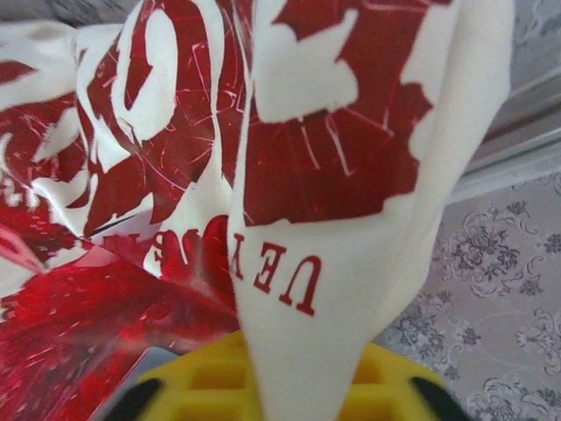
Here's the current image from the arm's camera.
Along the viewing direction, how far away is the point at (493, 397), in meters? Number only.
0.223
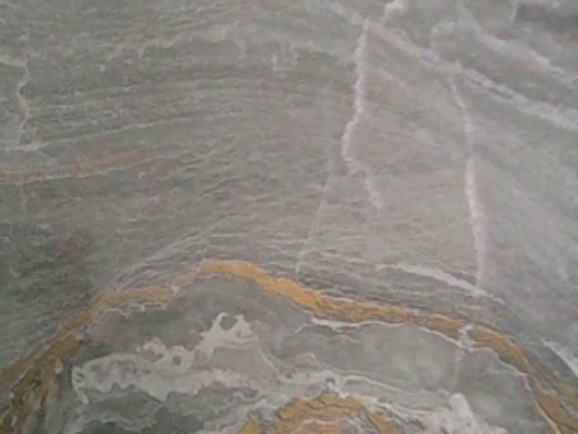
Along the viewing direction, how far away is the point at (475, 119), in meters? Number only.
0.158
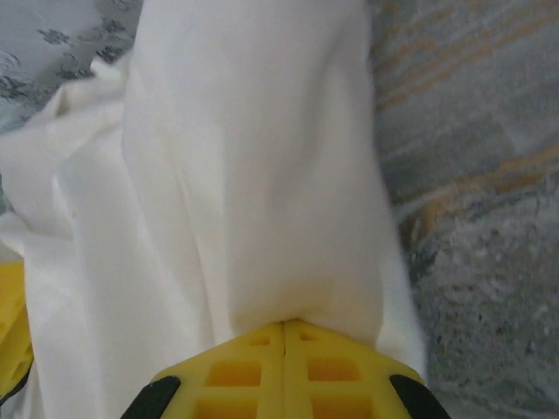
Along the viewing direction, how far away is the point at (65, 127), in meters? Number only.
0.182
